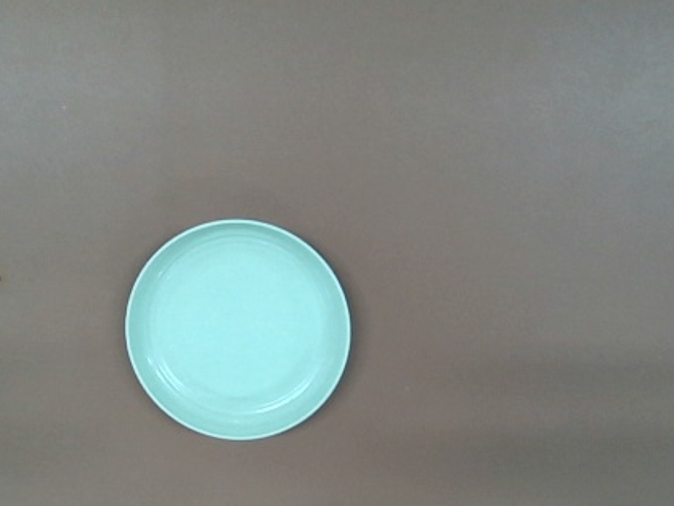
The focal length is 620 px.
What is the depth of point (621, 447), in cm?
58.2
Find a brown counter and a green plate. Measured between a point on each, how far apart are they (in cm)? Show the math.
Brown counter: pixel (562, 156), depth ≈ 52.7 cm
Green plate: pixel (238, 330), depth ≈ 56.6 cm
Difference across the image ≈ 31.6 cm
Depth difference = 56.6 - 52.7 = 3.9 cm
Total distance = √(difference across the image² + depth difference²) = √(31.6² + 3.9²) = 31.8 cm
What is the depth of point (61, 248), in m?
0.56
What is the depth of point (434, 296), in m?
0.56
